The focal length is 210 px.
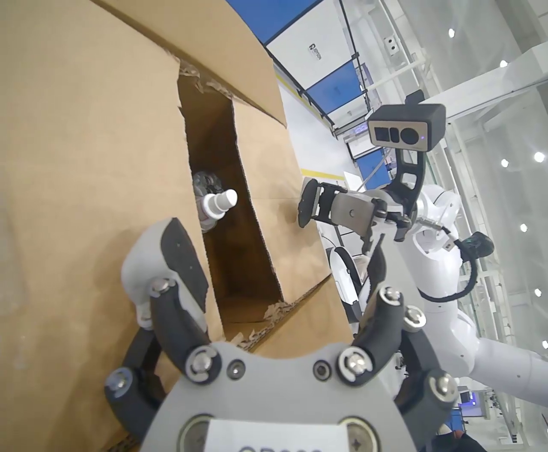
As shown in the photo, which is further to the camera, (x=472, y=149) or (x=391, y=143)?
(x=472, y=149)

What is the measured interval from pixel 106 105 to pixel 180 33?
0.109m

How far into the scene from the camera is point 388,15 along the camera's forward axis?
14.346 feet

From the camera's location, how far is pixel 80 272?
0.255 feet

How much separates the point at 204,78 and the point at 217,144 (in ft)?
0.320

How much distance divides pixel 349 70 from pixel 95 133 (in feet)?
13.936

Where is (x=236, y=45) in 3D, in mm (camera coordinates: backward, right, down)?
(-227, -51, -210)

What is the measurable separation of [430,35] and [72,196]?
7.201 m

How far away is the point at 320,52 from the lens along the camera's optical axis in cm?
278.8

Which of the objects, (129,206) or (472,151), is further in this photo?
(472,151)

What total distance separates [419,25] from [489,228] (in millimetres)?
5457

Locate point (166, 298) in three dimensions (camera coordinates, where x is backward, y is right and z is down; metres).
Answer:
(-0.074, -0.042, 0.027)

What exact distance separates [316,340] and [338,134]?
574.2cm

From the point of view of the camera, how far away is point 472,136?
5210 mm

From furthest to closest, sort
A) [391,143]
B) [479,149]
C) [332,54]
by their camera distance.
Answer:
[479,149], [332,54], [391,143]

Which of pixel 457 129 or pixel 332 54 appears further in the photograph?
pixel 457 129

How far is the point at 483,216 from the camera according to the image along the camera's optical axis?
5.228 metres

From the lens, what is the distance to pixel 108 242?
0.292ft

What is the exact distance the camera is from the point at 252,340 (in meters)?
0.141

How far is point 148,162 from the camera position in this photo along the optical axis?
4.51 inches

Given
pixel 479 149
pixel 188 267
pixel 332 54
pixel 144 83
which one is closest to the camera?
pixel 188 267

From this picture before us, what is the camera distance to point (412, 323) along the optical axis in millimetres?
74

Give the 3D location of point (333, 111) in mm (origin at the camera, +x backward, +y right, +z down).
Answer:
(-4353, 1148, -2478)
